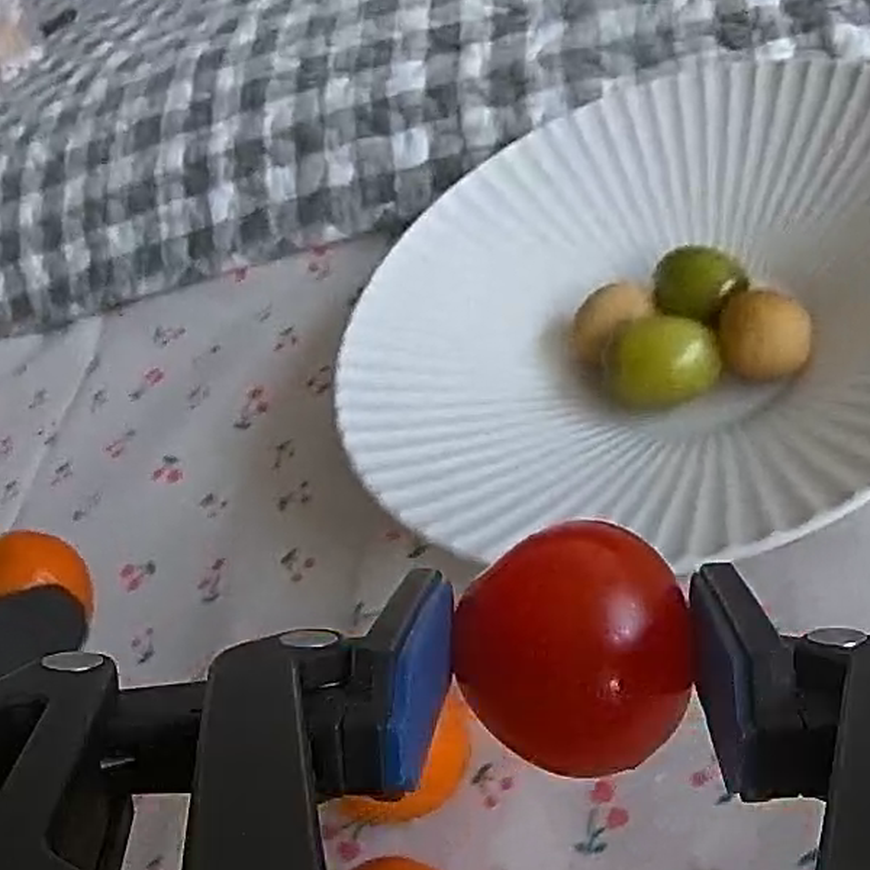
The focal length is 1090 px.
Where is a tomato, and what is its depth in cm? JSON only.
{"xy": [574, 634], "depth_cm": 12.7}
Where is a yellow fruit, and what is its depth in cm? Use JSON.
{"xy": [760, 326], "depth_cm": 30.9}
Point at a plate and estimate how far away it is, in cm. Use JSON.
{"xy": [848, 183], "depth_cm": 34.5}
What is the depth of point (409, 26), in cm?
47.2
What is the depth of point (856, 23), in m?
0.395
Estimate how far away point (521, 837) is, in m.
0.248
